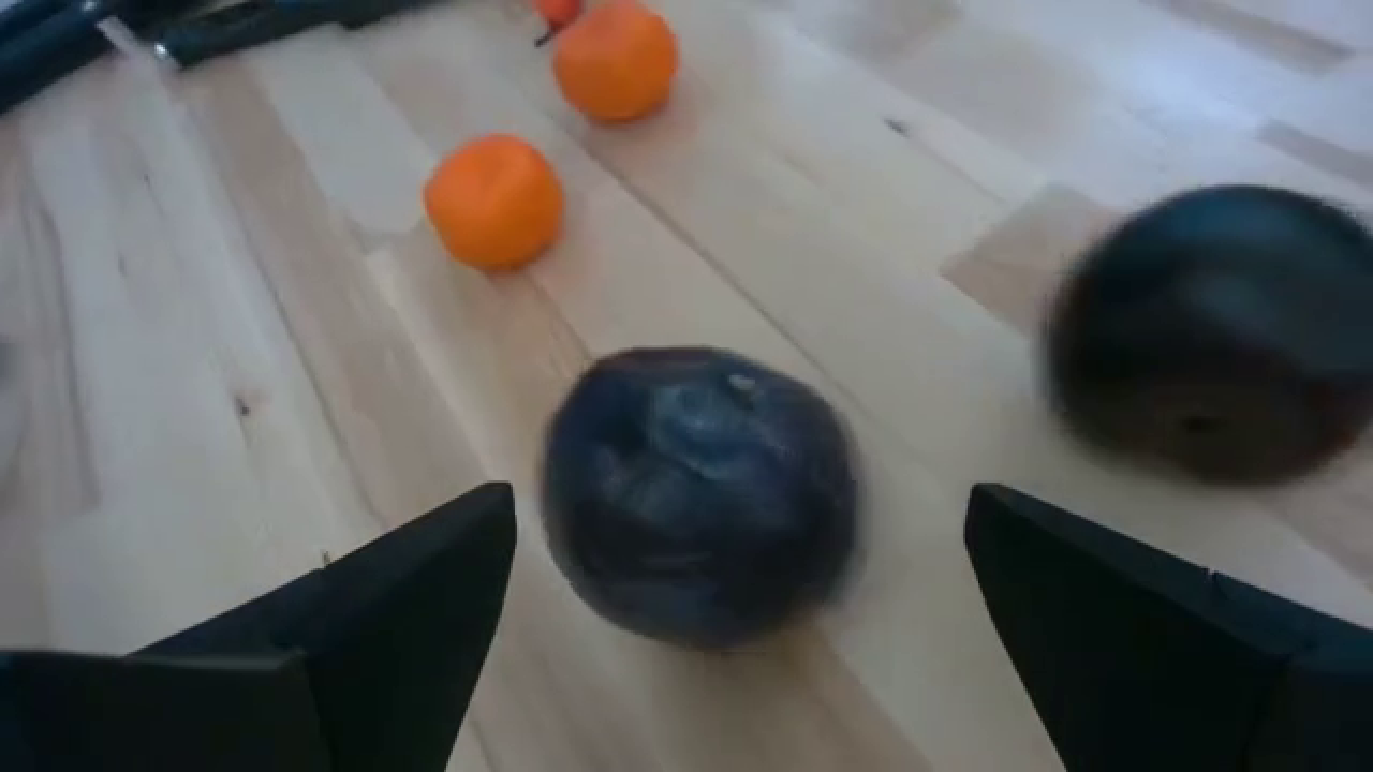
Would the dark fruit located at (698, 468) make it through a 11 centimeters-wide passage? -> Yes
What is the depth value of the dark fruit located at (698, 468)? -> 11.8 centimeters
